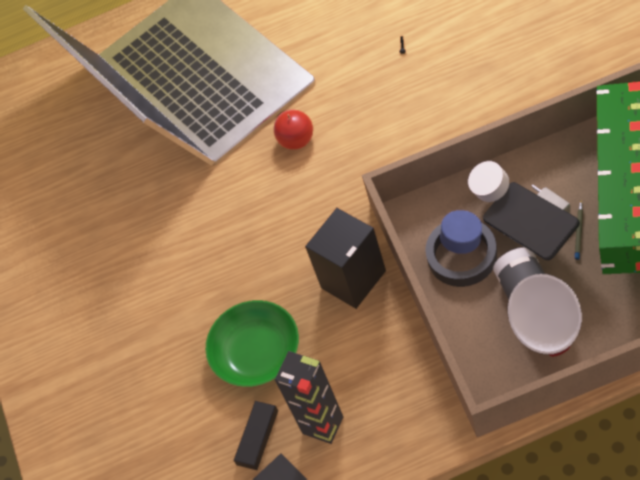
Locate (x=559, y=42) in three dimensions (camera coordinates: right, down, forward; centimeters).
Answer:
(36.5, -30.1, 201.7)

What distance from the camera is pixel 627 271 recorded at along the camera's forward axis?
5.590 feet

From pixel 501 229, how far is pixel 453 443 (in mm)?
305

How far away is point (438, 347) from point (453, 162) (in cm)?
30.1

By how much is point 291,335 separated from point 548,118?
1.584ft

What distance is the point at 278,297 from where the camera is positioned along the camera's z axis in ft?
6.170

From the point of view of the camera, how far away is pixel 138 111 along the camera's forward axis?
6.070 ft

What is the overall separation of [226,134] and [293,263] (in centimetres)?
25.5

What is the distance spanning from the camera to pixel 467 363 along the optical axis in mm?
1771

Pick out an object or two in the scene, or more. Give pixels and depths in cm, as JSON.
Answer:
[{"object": "cylinder", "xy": [460, 231], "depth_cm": 181.1}]

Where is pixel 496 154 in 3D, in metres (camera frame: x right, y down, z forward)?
(0.257, -0.124, 1.925)

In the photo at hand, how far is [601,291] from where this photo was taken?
178.9 cm

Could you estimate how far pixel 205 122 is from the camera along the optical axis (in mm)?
2049

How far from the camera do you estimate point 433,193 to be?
1918 millimetres

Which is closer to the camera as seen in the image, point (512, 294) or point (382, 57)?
point (512, 294)

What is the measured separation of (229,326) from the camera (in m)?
1.856

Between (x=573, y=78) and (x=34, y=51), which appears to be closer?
(x=573, y=78)
